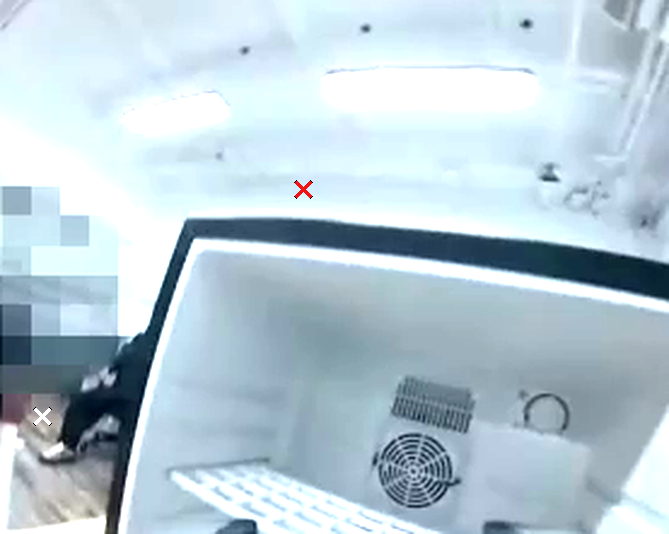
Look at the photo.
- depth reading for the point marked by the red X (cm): 393
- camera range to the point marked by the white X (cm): 284
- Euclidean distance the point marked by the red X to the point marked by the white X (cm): 346
